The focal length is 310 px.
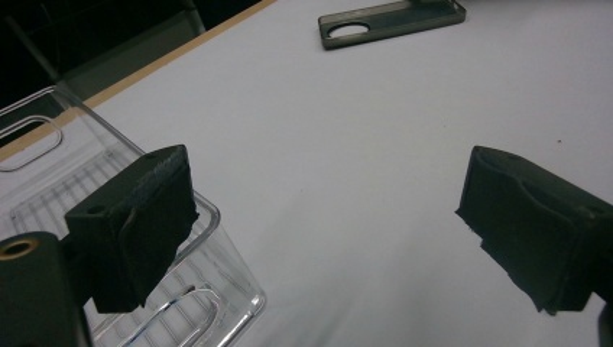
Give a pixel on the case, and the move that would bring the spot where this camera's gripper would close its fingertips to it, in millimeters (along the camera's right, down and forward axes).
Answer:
(391,22), offset (93, -185, 266)

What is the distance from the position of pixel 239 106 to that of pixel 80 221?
0.274m

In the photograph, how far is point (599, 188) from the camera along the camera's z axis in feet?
0.589

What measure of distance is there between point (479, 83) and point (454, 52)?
0.058 m

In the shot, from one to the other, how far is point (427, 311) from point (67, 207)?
287mm

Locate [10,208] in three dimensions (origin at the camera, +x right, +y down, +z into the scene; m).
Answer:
(-0.265, 0.031, 0.279)

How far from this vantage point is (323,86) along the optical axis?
31.7 cm

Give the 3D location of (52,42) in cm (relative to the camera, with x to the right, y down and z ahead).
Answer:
(-118.2, -61.3, 145.1)

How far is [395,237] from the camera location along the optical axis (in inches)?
7.23

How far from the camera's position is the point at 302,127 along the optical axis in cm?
27.6

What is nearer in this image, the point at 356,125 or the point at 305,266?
the point at 305,266

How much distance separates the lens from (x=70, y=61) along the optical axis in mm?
1527

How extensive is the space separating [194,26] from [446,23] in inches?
67.78

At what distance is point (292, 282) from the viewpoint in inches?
6.98

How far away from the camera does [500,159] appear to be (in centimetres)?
8.3

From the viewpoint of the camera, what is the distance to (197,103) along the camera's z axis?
0.348 metres

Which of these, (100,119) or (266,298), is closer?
(266,298)

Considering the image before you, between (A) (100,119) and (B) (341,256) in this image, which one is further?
(A) (100,119)

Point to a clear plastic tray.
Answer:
[44,166]
